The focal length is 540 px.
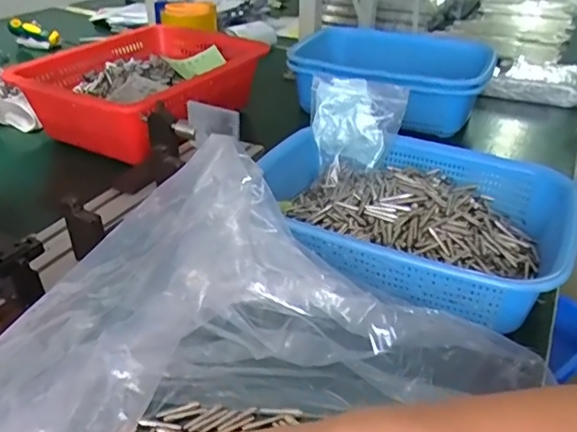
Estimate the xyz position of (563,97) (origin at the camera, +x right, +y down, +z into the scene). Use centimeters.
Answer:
(42.8, -18.5, 83.3)

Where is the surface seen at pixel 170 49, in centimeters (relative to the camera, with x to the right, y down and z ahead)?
(-19.6, -27.8, 89.8)

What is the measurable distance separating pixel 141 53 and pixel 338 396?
2.370 ft

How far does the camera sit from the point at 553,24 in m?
1.322

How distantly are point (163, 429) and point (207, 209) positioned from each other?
14.8 centimetres

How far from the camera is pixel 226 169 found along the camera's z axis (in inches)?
13.99

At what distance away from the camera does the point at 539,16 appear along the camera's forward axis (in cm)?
135.5

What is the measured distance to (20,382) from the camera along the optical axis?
227mm

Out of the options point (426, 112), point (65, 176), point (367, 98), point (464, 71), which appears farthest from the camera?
point (464, 71)

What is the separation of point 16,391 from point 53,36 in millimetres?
1022

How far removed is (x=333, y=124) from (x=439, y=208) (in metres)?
0.147

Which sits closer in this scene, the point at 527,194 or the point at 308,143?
the point at 527,194

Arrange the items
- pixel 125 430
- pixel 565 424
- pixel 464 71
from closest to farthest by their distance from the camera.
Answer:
1. pixel 125 430
2. pixel 565 424
3. pixel 464 71

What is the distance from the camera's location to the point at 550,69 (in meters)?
0.886

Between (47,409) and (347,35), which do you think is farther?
(347,35)

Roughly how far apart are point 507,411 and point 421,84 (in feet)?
1.590

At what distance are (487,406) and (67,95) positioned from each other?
0.536 meters

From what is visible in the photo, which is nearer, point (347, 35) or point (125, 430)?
point (125, 430)

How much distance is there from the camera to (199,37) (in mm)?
866

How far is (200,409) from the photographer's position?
0.366 metres

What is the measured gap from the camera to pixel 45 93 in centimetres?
62.8

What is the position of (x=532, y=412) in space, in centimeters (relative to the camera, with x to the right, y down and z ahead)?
(13.3, 10.7, 29.0)

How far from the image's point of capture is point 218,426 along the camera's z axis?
0.353 m
